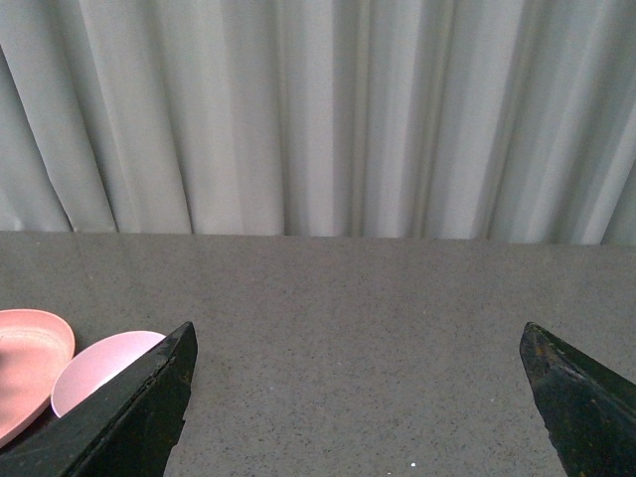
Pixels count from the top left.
Q1. distance camera the surface at (583, 48)
Use a full sentence.
A1. From the viewpoint of this photo, the surface at (583, 48) is 563 mm away.

Q2. Estimate the distance that separates the curtain located at (318, 110) and the surface at (284, 21). Use a full sentence.
A2. The direct distance between the curtain located at (318, 110) and the surface at (284, 21) works out to 135 mm.

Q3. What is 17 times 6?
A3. 17 times 6 is 102.

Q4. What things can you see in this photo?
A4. There is a pinkish-orange dish, a light pink dish, a dark grey surface, a grey curtain and two black gripper fingers.

Q5. The curtain located at (318, 110) — depth? Use a full sentence.
A5. The curtain located at (318, 110) appears at a camera distance of 626 mm.

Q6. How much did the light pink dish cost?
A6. I can't tell its price from the photo.

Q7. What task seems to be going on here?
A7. It isn't clear, but the open gripper may be about to handle the pink dishes, as it isn't holding anything in view.

